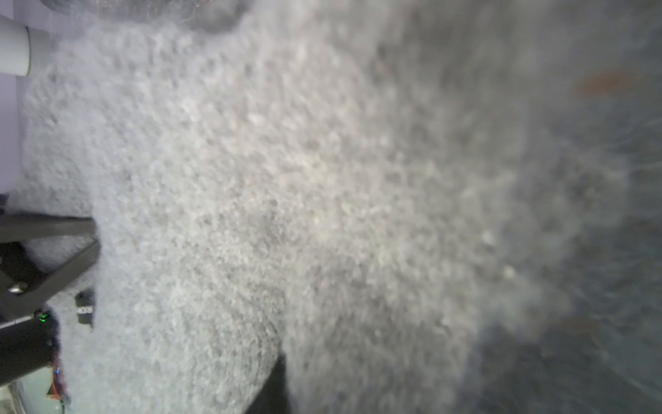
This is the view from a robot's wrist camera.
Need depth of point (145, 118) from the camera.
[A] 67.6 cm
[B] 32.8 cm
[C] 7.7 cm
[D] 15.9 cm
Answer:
C
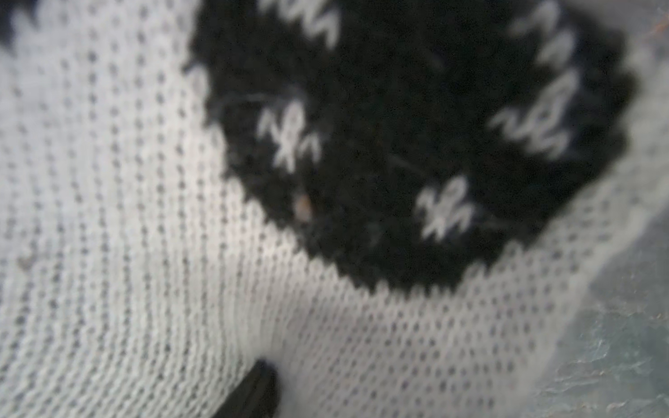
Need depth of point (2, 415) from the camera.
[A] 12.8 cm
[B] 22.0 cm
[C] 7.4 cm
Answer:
C
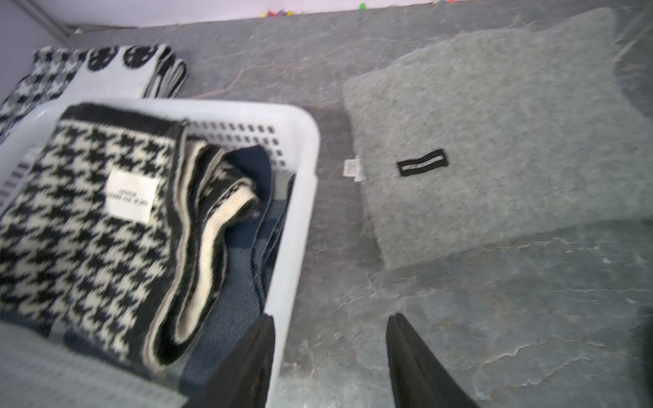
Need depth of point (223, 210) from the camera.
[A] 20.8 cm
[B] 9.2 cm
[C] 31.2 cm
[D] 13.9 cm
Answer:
A
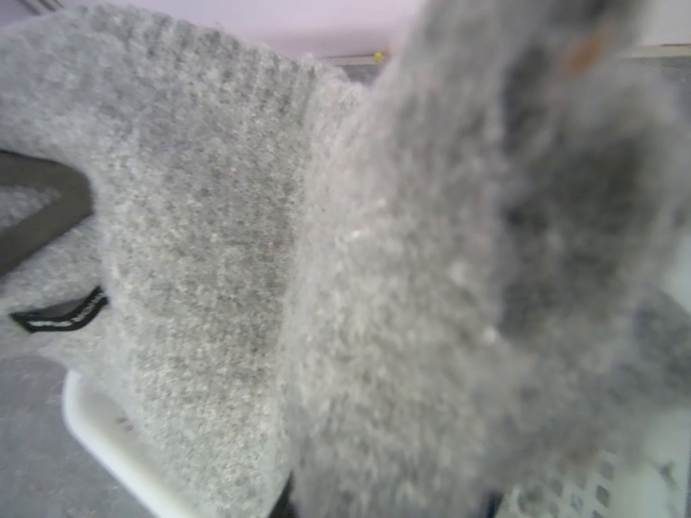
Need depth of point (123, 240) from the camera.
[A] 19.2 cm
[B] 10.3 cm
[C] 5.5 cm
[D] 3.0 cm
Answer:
B
